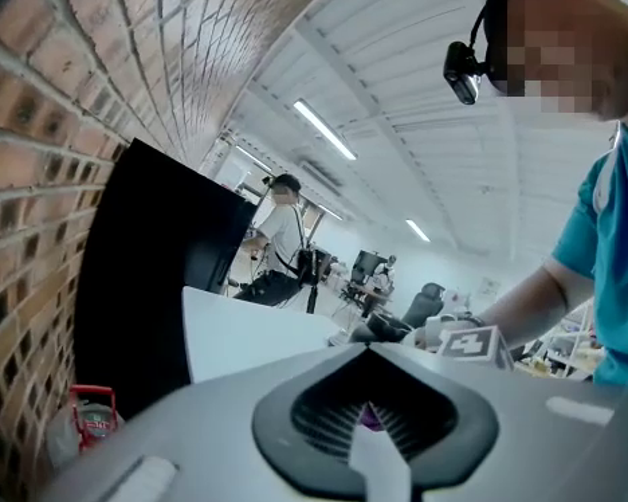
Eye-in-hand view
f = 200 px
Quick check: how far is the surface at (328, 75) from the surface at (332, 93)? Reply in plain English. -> A string stretched from the surface at (328, 75) to the surface at (332, 93) would measure 0.28 meters.
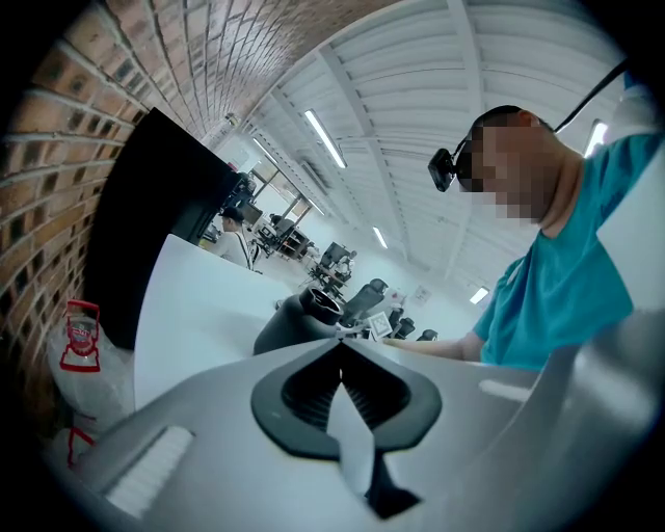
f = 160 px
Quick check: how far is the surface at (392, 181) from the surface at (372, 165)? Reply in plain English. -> A string stretched from the surface at (392, 181) to the surface at (372, 165) would measure 0.48 meters.
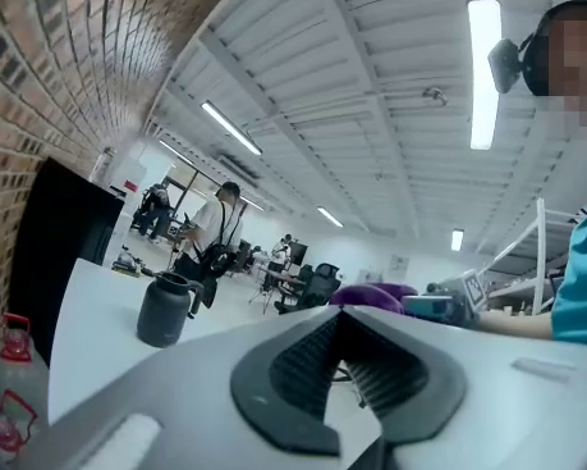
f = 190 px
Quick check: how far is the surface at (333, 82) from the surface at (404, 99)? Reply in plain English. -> A string stretched from the surface at (333, 82) to the surface at (404, 99) would measure 0.80 meters.
